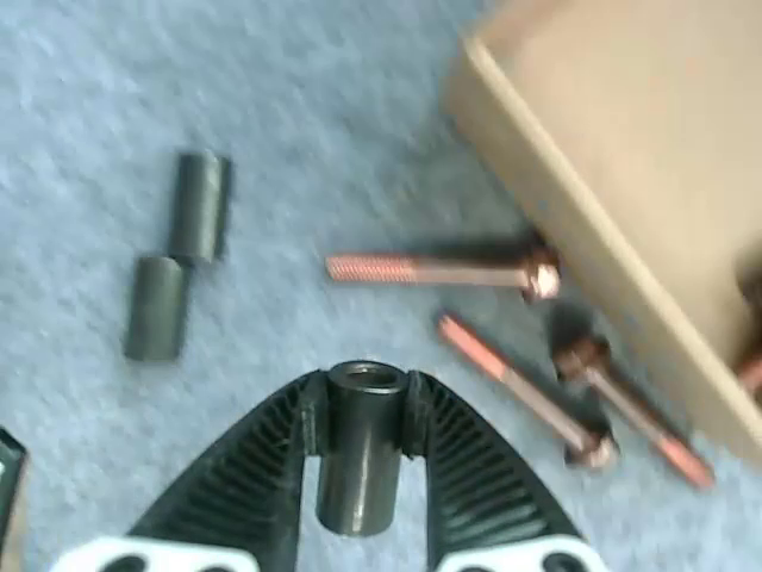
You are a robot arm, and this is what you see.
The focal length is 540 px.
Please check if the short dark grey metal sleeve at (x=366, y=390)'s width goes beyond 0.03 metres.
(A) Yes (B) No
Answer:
B
